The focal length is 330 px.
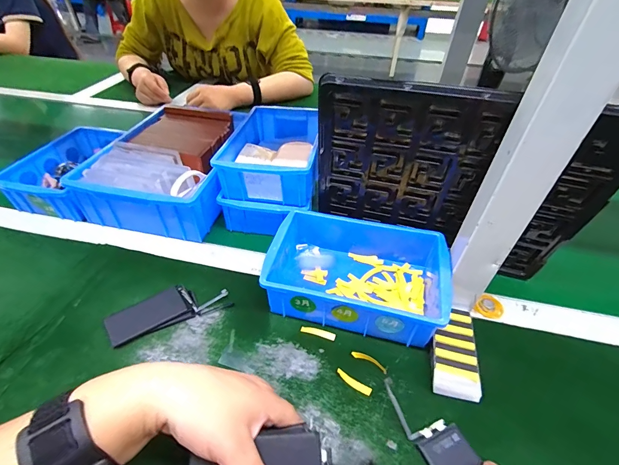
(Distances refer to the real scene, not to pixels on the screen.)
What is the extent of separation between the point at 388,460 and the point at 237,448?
0.490 ft

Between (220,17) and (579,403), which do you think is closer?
(579,403)

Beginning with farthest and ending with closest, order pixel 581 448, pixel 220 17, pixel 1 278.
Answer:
pixel 220 17
pixel 1 278
pixel 581 448

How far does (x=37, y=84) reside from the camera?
0.95m

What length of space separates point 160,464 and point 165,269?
8.91 inches

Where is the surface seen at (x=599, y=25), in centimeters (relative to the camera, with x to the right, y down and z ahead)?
(17.7, -12.7, 20.8)

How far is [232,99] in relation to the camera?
0.81 metres

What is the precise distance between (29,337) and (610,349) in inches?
25.21

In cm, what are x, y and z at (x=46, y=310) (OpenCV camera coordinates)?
(-31.3, 9.3, 38.0)

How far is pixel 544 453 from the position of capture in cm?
29.7

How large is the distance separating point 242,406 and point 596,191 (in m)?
0.38

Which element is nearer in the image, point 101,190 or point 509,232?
point 509,232

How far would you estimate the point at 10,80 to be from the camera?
0.95 m

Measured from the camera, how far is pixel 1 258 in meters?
0.45

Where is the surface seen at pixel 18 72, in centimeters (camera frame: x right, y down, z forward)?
(-86.6, -47.5, 95.3)

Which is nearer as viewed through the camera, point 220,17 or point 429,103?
point 429,103

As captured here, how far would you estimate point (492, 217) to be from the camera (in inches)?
12.13

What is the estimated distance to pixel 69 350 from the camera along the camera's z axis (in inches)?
13.78

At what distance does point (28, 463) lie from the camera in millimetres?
180

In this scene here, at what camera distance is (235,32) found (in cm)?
89.7

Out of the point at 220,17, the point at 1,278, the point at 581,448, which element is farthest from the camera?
the point at 220,17

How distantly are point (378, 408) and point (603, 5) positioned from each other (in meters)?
0.34

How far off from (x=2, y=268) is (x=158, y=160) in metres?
0.25
